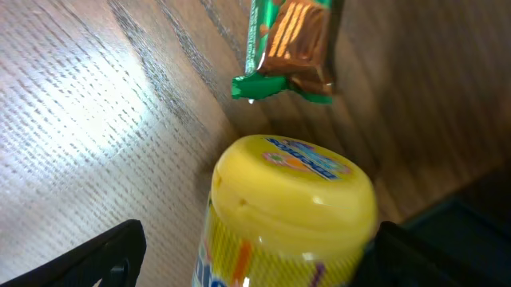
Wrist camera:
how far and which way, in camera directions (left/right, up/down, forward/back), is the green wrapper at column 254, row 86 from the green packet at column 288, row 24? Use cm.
1.2 left, 1.9 down and 0.9 forward
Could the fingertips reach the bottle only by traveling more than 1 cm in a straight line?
yes
